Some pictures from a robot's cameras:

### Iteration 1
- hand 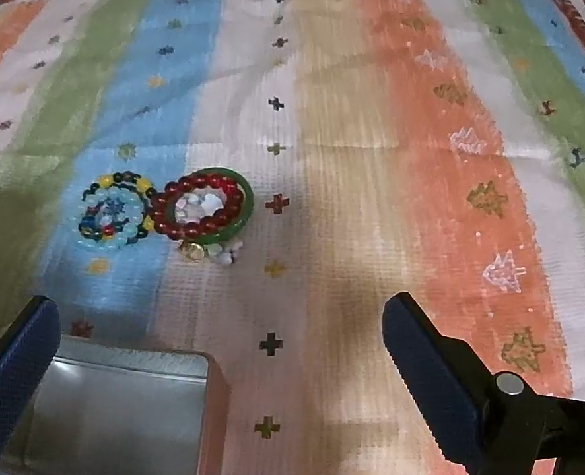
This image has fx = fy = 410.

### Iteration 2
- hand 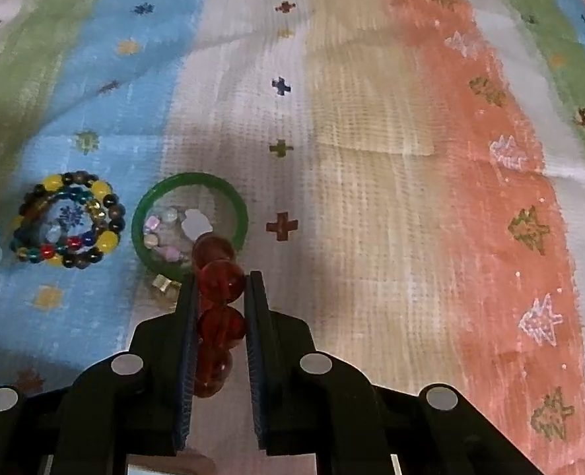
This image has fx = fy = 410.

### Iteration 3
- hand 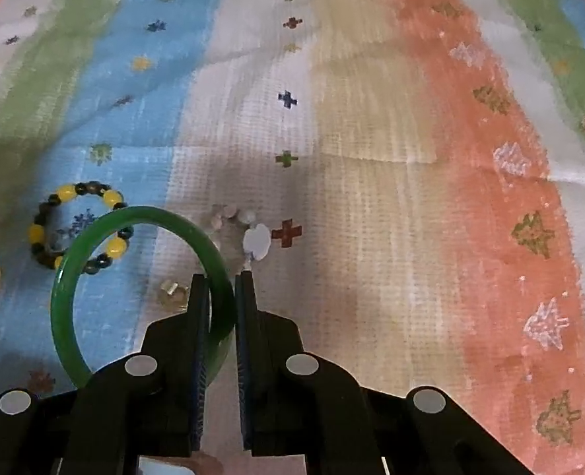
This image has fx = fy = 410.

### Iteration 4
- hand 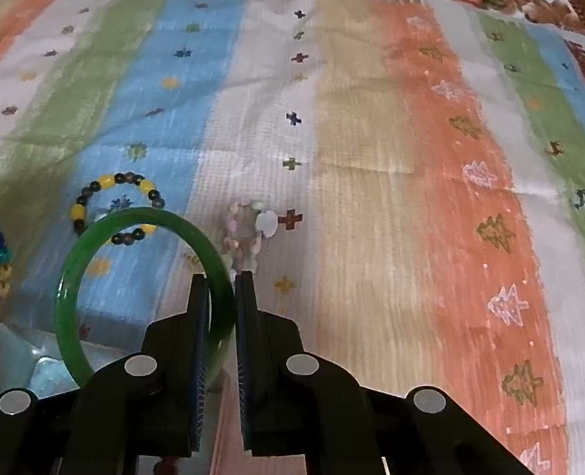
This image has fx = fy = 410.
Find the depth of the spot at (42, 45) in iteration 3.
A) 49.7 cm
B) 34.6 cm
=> B
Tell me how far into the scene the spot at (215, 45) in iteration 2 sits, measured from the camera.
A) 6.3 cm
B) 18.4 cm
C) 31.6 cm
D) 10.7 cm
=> C
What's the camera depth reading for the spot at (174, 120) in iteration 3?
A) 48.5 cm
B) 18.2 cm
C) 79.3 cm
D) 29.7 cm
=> D
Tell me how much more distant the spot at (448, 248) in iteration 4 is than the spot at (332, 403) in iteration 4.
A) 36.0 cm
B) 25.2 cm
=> B
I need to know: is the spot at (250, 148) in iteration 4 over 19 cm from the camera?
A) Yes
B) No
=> A
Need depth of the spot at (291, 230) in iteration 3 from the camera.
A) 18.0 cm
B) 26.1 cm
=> B
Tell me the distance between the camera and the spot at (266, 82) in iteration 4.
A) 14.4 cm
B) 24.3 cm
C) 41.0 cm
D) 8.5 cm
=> C
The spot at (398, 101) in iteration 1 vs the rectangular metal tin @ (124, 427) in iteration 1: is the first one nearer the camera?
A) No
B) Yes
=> A
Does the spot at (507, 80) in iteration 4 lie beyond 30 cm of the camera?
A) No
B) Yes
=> B
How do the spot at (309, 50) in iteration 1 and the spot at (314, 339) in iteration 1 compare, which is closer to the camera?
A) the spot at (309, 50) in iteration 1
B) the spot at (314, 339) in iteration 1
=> B
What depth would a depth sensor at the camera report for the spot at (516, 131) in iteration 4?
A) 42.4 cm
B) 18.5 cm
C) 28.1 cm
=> A
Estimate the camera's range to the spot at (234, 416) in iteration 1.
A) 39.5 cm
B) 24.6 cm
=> B
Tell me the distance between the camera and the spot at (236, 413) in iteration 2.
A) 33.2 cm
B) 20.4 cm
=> B
